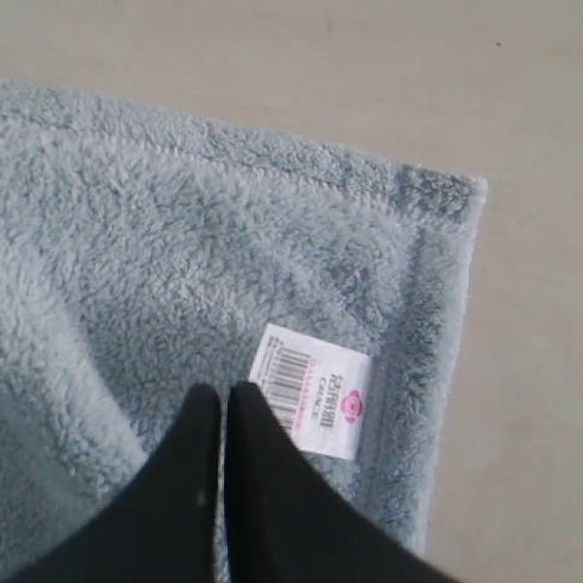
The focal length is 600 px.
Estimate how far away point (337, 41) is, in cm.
20.2
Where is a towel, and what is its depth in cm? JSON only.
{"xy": [65, 256], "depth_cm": 18.0}
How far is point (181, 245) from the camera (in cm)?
18.4
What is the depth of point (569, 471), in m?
0.18
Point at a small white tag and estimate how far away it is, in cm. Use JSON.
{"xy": [310, 380], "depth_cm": 18.1}
